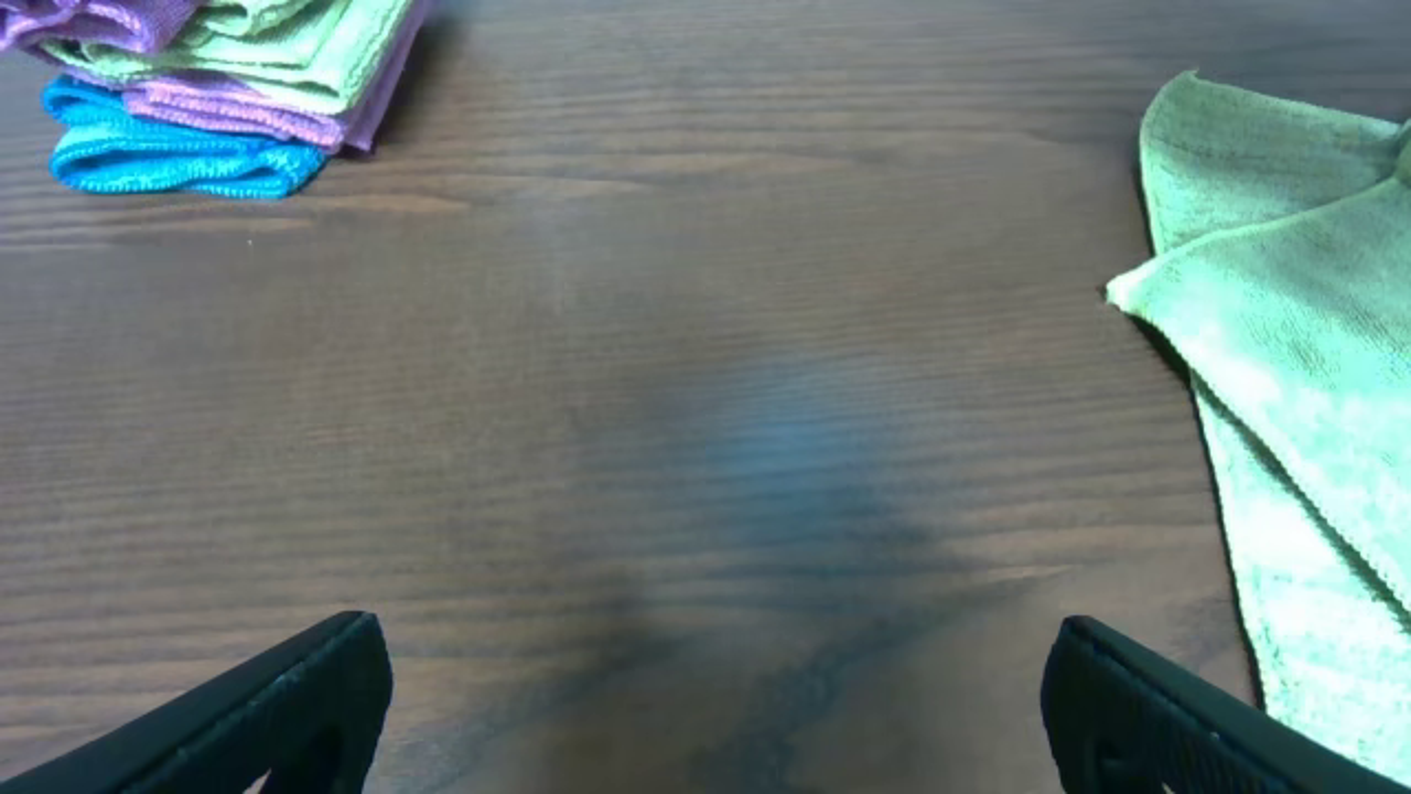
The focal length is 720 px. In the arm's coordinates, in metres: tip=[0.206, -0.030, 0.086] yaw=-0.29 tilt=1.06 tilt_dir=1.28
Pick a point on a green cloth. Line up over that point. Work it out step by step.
Green cloth: at (1271, 287)
Going straight down, the gripper lands at: (706, 761)
Gap right in the image ~ 0.204 m
Gap up in the image ~ 0.154 m
Image right, in the arm's axes = (cos(yaw), sin(yaw)) = (cos(-0.29), sin(-0.29)) = (0.958, -0.286)
Image up, in the arm's axes = (-sin(yaw), cos(yaw)) = (0.286, 0.958)
Move = gap right * image right + gap up * image up = 0.204 * (0.958, -0.286) + 0.154 * (0.286, 0.958) = (0.239, 0.089) m
Target = tip + move = (0.206, -0.030) + (0.239, 0.089) = (0.445, 0.059) m
Length of the move = sqrt(0.239**2 + 0.089**2) = 0.255 m
Lined up already (within 0.02 m)? 0.255 >= 0.02, so no
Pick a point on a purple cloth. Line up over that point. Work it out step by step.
Purple cloth: at (203, 100)
Going straight down, the gripper lands at: (706, 761)
Gap right in the image ~ -0.184 m
Gap up in the image ~ 0.208 m
Image right, in the arm's axes = (cos(yaw), sin(yaw)) = (cos(-0.29), sin(-0.29)) = (0.958, -0.286)
Image up, in the arm's axes = (-sin(yaw), cos(yaw)) = (0.286, 0.958)
Move = gap right * image right + gap up * image up = -0.184 * (0.958, -0.286) + 0.208 * (0.286, 0.958) = (-0.117, 0.252) m
Target = tip + move = (0.206, -0.030) + (-0.117, 0.252) = (0.089, 0.222) m
Length of the move = sqrt((-0.117)**2 + 0.252**2) = 0.278 m
Lined up already (within 0.02 m)? 0.278 >= 0.02, so no
